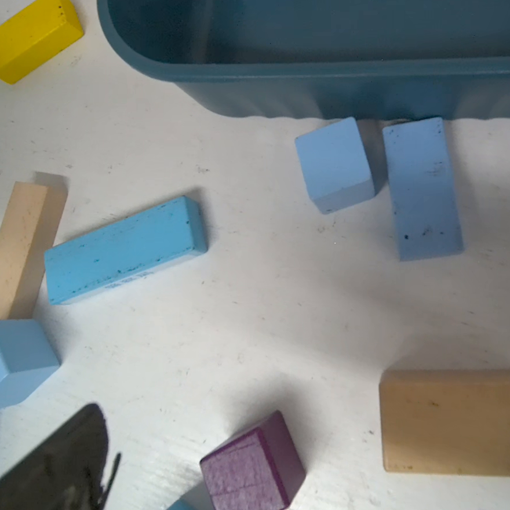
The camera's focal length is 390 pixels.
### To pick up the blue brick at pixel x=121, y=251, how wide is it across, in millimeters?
31 millimetres

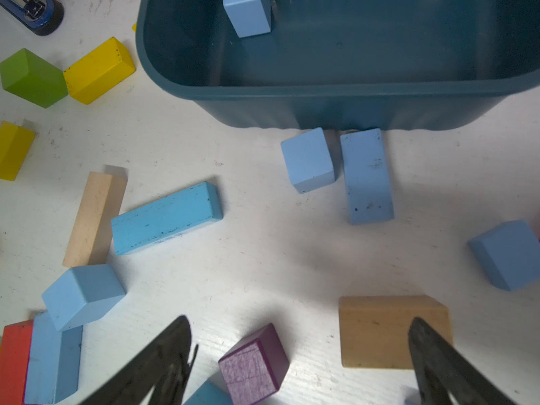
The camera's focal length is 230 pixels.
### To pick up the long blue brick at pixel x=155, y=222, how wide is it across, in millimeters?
30 millimetres

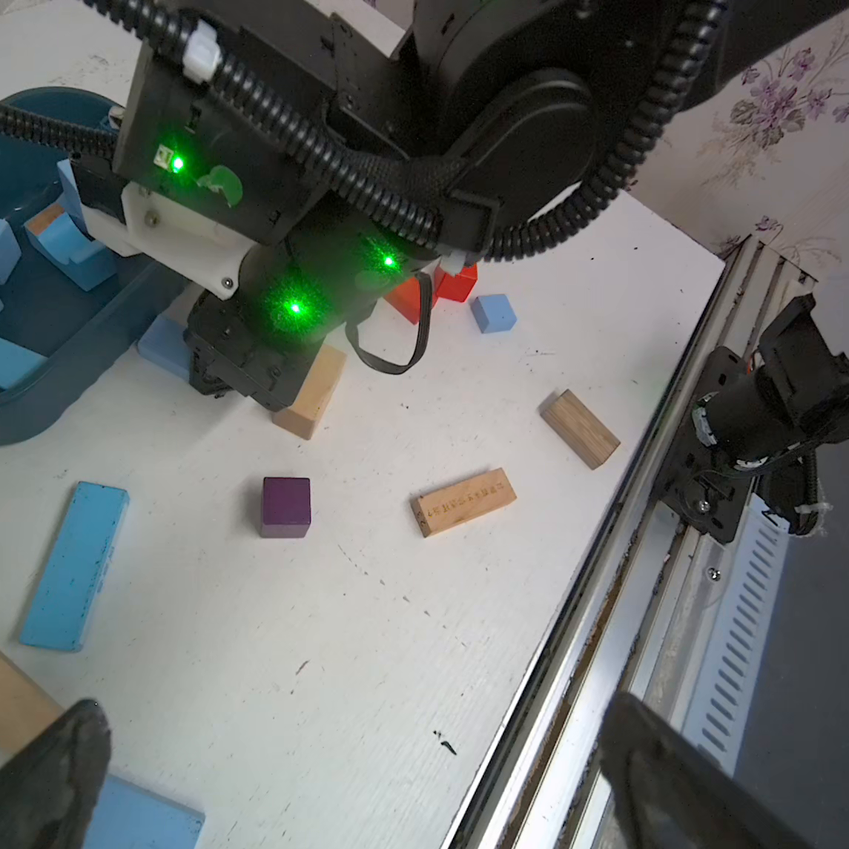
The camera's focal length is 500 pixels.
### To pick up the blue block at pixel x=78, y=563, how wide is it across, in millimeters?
31 millimetres

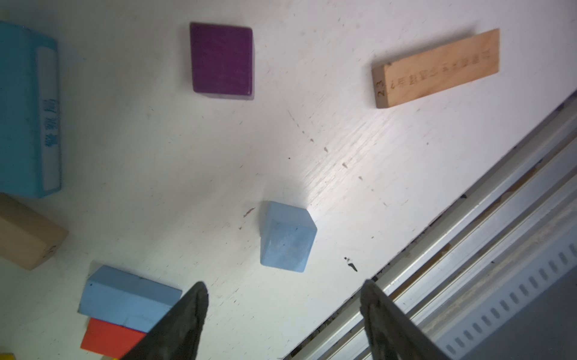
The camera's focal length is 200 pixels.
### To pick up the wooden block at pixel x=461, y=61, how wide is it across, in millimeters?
24 millimetres

